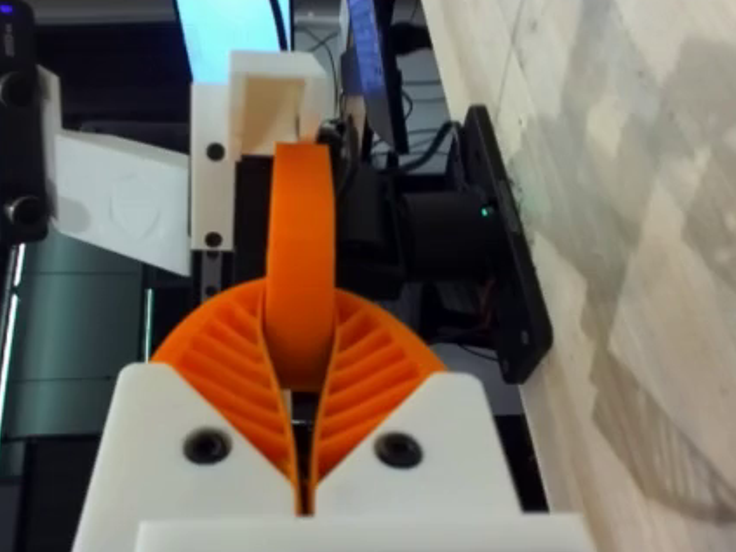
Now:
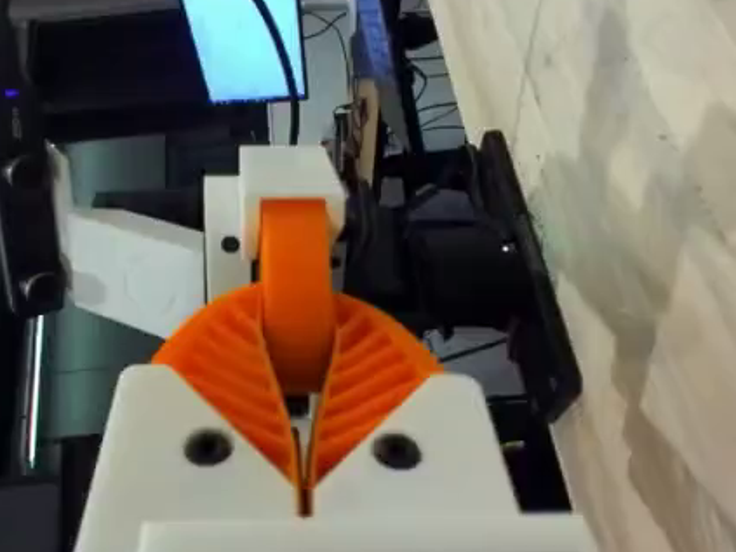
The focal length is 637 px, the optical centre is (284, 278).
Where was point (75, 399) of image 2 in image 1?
[41, 400]
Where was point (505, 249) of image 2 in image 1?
[484, 213]
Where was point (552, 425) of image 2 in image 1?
[522, 384]
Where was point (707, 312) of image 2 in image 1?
[676, 234]
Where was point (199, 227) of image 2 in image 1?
[186, 148]
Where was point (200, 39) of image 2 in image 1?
[194, 46]
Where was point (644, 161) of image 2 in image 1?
[622, 101]
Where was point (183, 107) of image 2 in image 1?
[171, 117]
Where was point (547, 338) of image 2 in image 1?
[521, 295]
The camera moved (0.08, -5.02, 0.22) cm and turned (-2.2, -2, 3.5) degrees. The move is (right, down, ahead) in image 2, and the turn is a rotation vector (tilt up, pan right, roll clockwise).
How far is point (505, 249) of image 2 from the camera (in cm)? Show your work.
In image 1: (484, 213)
Lens distortion: small
Corrected for the turn = (484, 213) rotated by (2.2, 2, -3.5) degrees = (505, 174)
Disparity in y = 174 - 249 = -75 px
Pixels from centre = 174 - 278 = -104 px
Depth = (focal length * move down - pixels from centre * move ahead) / disparity = (637 * (-5.02) - (-104) * 0.22) / (-75) = (-3197.74 - (-22.88)) / (-75) = -3174.86 / (-75) = 42.3 cm
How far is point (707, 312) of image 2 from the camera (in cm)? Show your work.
In image 1: (676, 234)
Lens distortion: small
Corrected for the turn = (676, 234) rotated by (2.2, 2, -3.5) degrees = (705, 183)
Disparity in y = 183 - 312 = -129 px
Pixels from centre = 183 - 278 = -95 px
Depth = (focal length * move down - pixels from centre * move ahead) / disparity = (637 * (-5.02) - (-95) * 0.22) / (-129) = (-3197.74 - (-20.9)) / (-129) = -3176.84 / (-129) = 24.6 cm
